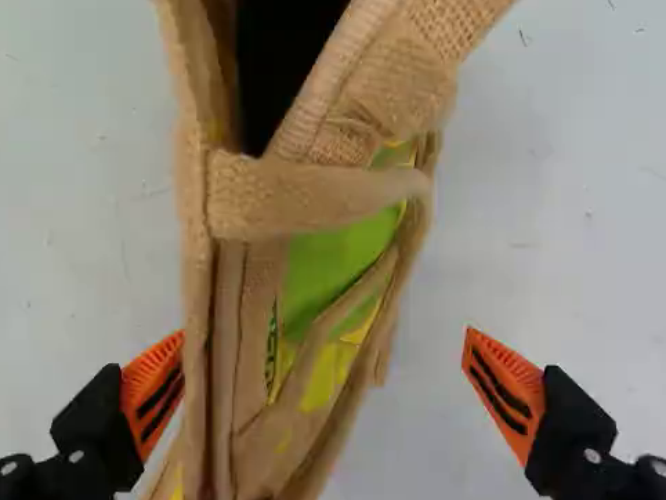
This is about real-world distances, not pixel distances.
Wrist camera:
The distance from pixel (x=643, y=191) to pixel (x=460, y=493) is 46.1 centimeters.
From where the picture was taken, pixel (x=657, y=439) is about 43.3 centimeters away.
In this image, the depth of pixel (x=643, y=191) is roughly 36.3 centimeters.
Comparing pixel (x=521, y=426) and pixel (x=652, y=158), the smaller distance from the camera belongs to pixel (x=521, y=426).
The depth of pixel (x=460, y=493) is 46.2 centimeters.
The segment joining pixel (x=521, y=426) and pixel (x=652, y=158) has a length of 39.6 centimeters.
